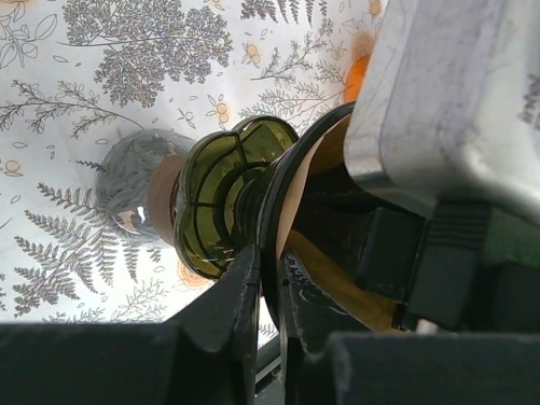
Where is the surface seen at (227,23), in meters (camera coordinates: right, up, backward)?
(-0.035, 0.151, -0.352)

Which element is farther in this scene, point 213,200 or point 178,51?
point 178,51

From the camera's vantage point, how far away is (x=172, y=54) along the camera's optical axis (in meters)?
0.325

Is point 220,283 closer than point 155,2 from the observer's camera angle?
Yes

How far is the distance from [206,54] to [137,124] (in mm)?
83

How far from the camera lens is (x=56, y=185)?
0.284m

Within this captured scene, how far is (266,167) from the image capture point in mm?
199

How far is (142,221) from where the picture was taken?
0.325 metres

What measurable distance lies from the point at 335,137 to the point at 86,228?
223 mm

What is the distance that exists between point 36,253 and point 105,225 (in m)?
0.048

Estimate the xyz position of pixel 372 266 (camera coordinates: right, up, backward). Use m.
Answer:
(0.025, -0.016, -0.102)

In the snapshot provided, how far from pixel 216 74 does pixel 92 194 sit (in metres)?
0.139

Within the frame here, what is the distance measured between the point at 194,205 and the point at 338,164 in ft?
0.252

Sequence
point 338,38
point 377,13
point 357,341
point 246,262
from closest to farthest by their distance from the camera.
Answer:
point 357,341 → point 246,262 → point 338,38 → point 377,13

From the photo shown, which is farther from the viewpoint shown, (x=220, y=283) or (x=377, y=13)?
(x=377, y=13)

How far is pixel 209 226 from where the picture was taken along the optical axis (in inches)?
7.93

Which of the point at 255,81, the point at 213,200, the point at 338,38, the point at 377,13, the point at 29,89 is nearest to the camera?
the point at 213,200

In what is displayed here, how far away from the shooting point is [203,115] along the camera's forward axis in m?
0.348

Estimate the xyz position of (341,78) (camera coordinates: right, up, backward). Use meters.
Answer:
(0.075, 0.132, -0.443)

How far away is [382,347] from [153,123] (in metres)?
0.311

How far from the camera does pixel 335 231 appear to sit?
147mm

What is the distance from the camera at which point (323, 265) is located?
145 mm

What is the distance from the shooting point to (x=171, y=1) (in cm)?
31.9
